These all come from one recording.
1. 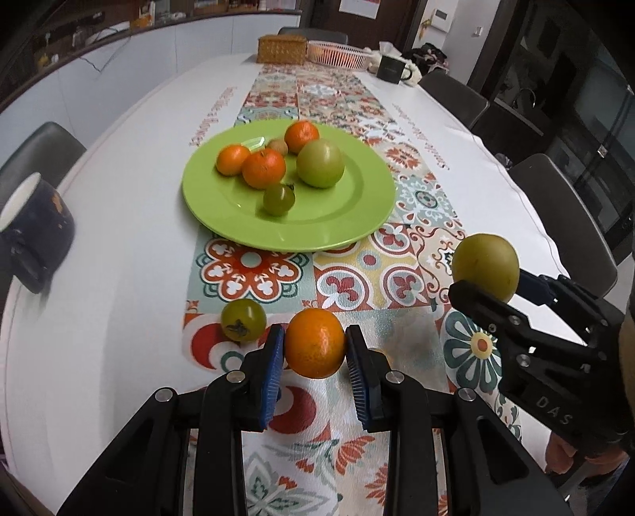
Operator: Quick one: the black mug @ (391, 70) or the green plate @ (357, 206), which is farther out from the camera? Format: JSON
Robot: {"result": "black mug"}
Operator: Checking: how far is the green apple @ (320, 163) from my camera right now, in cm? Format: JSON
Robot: {"result_cm": 21.0}
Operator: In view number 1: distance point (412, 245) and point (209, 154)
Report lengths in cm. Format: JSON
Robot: {"result_cm": 23.3}
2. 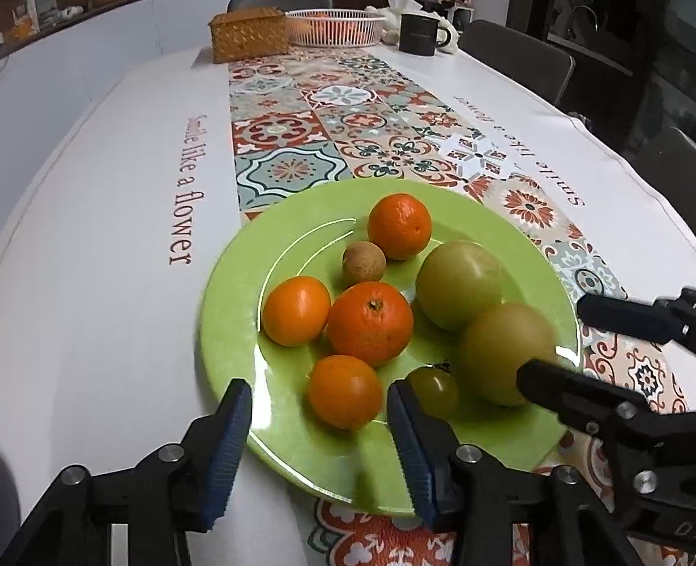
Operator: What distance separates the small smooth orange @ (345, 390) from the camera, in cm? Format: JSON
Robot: {"result_cm": 13.7}
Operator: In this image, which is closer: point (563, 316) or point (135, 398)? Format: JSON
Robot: {"result": "point (135, 398)"}
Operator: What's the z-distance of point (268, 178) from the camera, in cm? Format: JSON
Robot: {"result_cm": 28.5}
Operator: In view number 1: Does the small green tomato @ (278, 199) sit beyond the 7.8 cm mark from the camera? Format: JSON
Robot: {"result": true}
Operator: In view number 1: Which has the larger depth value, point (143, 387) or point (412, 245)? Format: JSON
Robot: {"result": "point (412, 245)"}
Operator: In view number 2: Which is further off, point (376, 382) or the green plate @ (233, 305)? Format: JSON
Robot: {"result": "green plate @ (233, 305)"}
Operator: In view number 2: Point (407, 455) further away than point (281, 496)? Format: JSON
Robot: {"result": false}
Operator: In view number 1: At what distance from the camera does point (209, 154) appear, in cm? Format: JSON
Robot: {"result_cm": 22.7}
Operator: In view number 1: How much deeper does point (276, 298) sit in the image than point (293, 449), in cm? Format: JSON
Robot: {"result_cm": 5.3}
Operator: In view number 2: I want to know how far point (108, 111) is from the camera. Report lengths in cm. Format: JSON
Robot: {"result_cm": 43.8}
